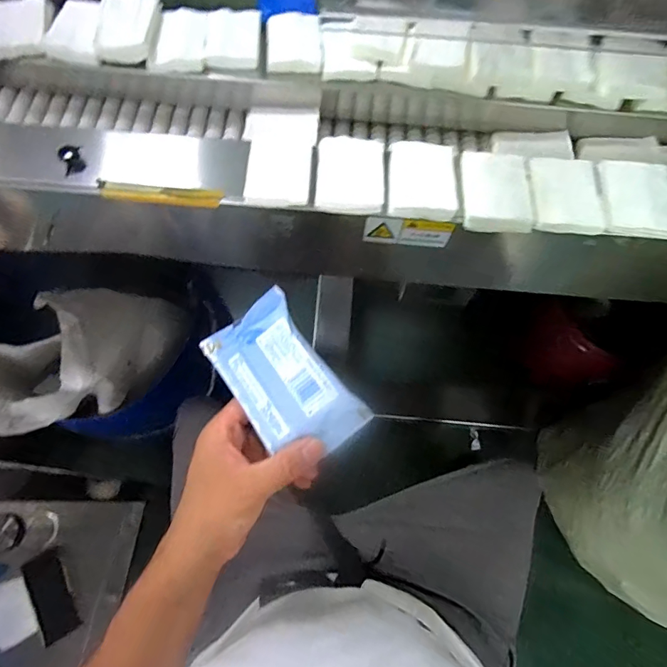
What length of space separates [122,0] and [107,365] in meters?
0.539

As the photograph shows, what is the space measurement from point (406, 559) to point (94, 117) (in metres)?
0.771

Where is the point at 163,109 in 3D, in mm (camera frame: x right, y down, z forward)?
(-258, -338, 634)

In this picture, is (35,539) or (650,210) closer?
(650,210)

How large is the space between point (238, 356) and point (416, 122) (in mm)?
494

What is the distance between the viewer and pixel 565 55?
1.776ft

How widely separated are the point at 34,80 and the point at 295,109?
396 millimetres

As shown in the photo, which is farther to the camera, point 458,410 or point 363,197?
point 458,410

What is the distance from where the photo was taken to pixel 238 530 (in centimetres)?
32.6

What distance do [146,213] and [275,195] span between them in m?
0.515

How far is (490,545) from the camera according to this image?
0.624m

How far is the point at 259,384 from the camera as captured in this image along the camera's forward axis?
35.8 cm

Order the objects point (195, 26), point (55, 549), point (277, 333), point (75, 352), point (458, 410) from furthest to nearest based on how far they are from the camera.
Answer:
point (458, 410) > point (55, 549) > point (75, 352) > point (195, 26) > point (277, 333)

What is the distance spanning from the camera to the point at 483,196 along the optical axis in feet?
1.646

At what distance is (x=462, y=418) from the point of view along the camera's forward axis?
4.492 feet

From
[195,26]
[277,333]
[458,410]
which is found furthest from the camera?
[458,410]

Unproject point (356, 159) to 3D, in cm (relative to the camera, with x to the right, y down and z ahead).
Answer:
(2.6, -20.7, 51.1)

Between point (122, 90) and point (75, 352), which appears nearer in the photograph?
point (122, 90)

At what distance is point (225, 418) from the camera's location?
1.171 ft

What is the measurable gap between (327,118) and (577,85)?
0.331 m

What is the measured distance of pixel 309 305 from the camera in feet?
4.076

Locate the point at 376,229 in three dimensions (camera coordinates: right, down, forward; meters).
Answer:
(0.051, -0.127, 0.526)

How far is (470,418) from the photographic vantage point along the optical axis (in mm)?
1353
